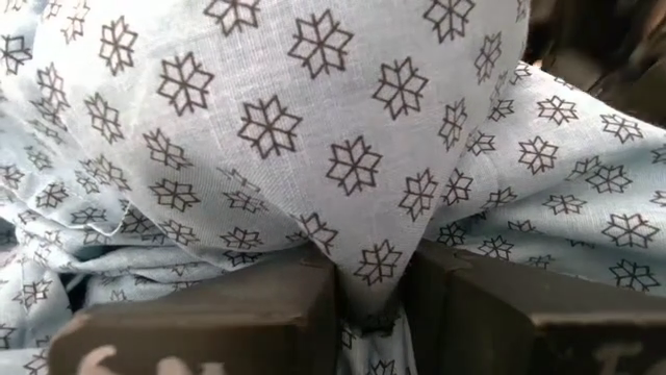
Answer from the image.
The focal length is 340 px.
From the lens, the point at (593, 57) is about 224 mm away.
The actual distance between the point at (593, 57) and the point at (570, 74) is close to 15 mm.
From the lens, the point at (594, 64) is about 224 mm away.
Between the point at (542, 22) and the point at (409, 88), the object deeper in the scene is the point at (542, 22).
